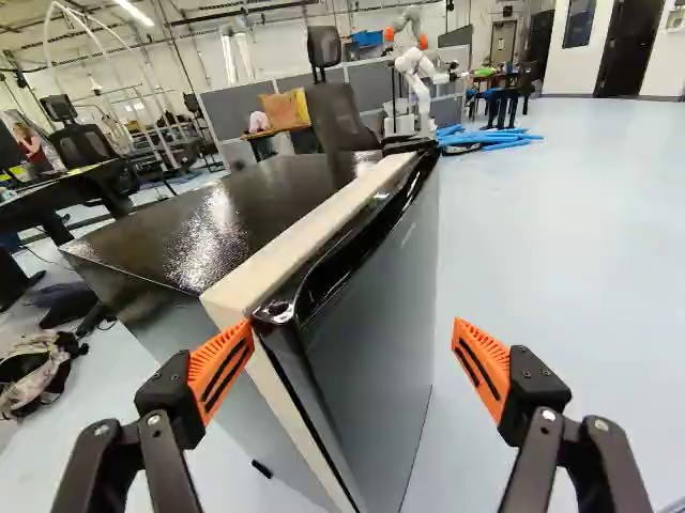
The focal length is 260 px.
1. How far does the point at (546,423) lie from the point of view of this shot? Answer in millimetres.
around 100 mm
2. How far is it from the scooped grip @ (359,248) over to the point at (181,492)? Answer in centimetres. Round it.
around 19 cm
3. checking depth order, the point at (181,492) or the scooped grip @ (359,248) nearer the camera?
the point at (181,492)
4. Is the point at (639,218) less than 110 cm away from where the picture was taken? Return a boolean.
false
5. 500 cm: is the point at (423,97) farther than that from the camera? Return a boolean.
false
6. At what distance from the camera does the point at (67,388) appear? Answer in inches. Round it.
around 47 in
